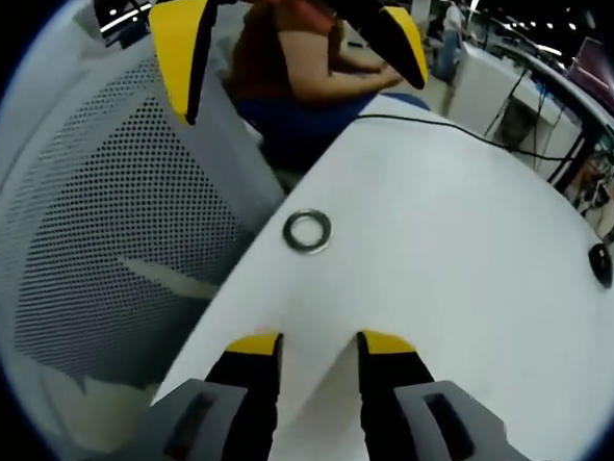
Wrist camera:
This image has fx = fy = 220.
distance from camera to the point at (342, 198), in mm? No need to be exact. 177
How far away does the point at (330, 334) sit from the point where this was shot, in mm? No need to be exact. 123
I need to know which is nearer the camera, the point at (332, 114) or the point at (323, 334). point at (323, 334)
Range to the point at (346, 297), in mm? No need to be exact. 135
